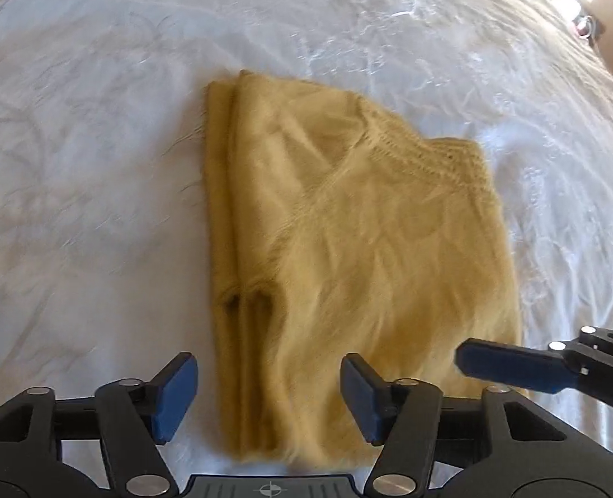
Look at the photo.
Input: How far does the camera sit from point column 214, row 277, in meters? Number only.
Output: 0.201
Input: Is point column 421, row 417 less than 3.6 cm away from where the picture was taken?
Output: no
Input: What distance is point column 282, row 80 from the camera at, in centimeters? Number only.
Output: 26.9
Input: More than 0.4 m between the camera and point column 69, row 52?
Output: no
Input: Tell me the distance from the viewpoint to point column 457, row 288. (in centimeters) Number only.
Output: 24.6
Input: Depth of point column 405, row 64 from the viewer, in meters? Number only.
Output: 0.381
